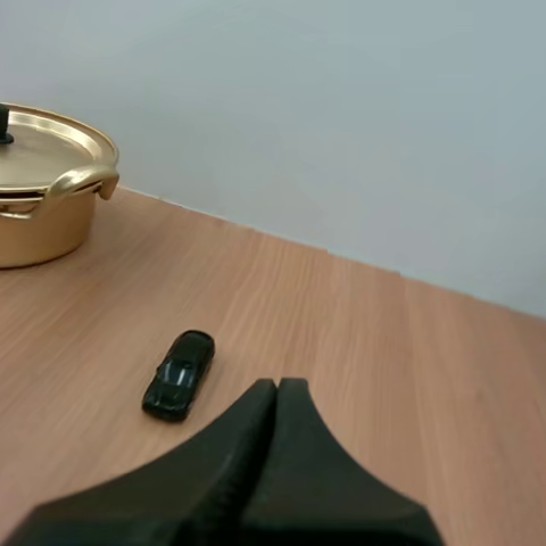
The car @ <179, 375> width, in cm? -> Roughly 2.8 centimetres.
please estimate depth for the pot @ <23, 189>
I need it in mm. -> Approximately 288 millimetres.
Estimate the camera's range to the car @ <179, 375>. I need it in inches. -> 10.7 inches from the camera.
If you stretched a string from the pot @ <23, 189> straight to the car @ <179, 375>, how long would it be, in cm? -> Straight line: 16.3 centimetres.
